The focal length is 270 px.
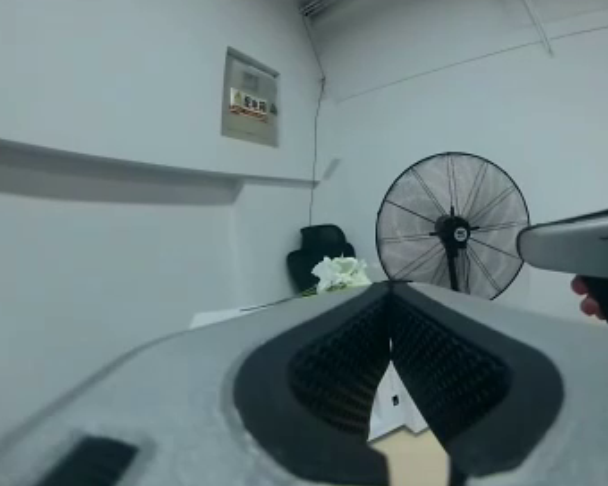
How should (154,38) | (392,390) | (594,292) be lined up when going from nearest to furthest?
(594,292), (392,390), (154,38)

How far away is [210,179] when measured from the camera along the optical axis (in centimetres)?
150.8

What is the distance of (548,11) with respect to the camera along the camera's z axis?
827 millimetres

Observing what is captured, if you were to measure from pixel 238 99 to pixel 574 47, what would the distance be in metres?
2.20

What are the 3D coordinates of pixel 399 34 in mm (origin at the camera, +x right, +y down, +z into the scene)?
(646, -1535, 1520)

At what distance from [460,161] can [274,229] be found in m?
1.19

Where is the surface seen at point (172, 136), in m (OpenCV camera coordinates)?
(-0.624, -0.442, 1.187)

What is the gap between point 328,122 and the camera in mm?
1999

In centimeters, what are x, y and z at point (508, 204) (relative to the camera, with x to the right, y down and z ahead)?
(97.3, -13.0, 106.4)

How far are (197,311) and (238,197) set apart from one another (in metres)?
0.65

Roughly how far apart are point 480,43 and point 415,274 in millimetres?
1580

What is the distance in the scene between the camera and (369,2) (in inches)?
62.79

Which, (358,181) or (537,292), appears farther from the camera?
(358,181)

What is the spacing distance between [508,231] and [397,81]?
130.6 cm

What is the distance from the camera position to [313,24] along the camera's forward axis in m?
1.95

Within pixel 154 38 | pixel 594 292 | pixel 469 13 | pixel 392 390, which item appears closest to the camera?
pixel 594 292

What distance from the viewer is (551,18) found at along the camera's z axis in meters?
0.83

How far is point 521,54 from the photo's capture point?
1.04 metres

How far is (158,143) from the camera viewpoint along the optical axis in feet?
3.75

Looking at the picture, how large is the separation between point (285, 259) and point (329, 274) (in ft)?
4.38

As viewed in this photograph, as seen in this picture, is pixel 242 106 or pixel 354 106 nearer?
pixel 242 106

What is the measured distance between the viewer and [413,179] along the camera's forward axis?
116.9 centimetres

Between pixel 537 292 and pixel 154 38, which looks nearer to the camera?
pixel 154 38
